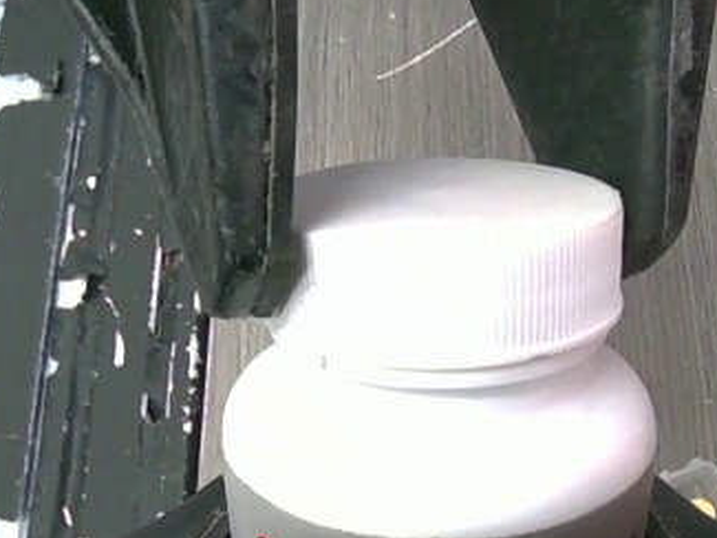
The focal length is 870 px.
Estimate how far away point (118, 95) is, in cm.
36.3
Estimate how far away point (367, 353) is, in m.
0.08
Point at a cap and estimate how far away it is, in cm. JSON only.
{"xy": [444, 263], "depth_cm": 8.2}
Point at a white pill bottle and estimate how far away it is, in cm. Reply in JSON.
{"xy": [437, 435], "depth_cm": 8.6}
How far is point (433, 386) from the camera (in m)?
0.09
